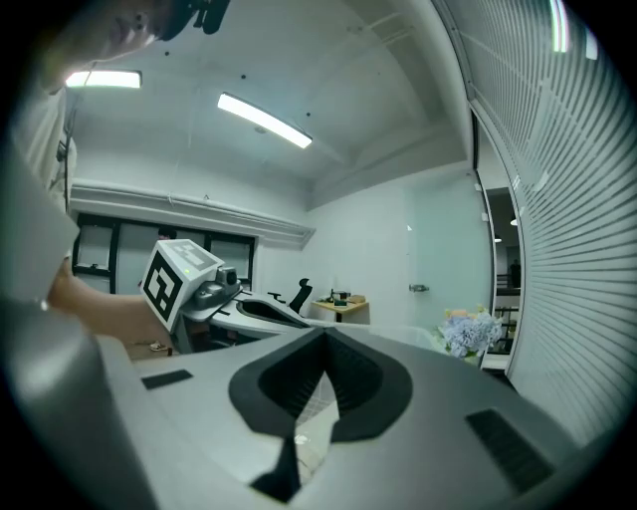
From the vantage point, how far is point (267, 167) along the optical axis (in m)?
2.741

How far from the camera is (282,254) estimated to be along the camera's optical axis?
3216 millimetres

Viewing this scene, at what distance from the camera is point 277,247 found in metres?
3.158

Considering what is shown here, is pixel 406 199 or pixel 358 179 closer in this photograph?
pixel 406 199

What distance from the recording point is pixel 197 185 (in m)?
1.933

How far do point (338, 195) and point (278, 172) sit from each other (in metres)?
1.404

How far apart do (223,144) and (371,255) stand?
317.1cm

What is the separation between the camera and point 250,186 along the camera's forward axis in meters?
2.561

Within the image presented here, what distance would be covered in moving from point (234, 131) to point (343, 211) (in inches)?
92.35

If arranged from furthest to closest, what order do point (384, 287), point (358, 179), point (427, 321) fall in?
point (358, 179), point (384, 287), point (427, 321)

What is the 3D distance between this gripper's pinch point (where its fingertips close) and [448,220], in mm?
1976

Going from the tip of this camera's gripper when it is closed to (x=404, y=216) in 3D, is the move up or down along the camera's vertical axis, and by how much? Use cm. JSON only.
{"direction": "up", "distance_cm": 53.8}

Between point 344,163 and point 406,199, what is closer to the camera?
point 406,199

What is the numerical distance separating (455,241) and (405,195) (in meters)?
0.869

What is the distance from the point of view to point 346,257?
247.4 centimetres

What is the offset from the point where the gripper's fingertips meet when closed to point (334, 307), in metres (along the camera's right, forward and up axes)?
(0.198, 1.743, -0.631)

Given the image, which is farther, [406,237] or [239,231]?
[239,231]

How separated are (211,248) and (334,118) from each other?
308.6 cm

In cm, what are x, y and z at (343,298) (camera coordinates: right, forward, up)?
(36.8, 224.0, -68.7)

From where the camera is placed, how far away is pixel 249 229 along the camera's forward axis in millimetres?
2793

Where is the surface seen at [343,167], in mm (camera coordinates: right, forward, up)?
(479, 2752, 1718)

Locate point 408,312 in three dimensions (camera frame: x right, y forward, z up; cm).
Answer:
(108.9, 162.5, -72.1)

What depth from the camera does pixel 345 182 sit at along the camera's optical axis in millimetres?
2662

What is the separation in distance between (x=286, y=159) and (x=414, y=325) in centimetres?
349.0

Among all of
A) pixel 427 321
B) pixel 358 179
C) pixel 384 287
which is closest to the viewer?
pixel 427 321

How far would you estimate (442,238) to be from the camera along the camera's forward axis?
4.661 feet

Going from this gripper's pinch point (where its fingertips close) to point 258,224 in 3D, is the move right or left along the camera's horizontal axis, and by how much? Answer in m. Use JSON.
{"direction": "left", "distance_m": 1.227}
